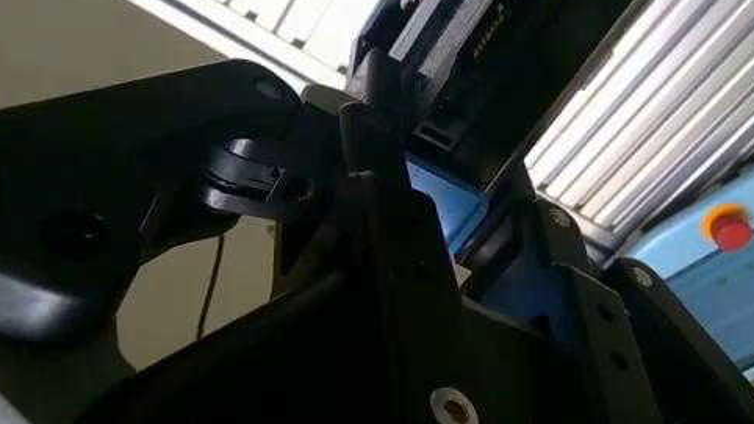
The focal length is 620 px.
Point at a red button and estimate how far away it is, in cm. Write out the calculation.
Position in the image: (729, 230)
Endpoints: (710, 231), (751, 231)
Span in the image = 751 − 710 = 41 px
Real span ≈ 3.1 cm
Distance from the camera = focal length × real span ÷ span in the image = 620 × 3.1 ÷ 41 = 46.9 cm
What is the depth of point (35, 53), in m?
1.362
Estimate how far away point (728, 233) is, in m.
0.483
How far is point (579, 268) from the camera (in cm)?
11.0
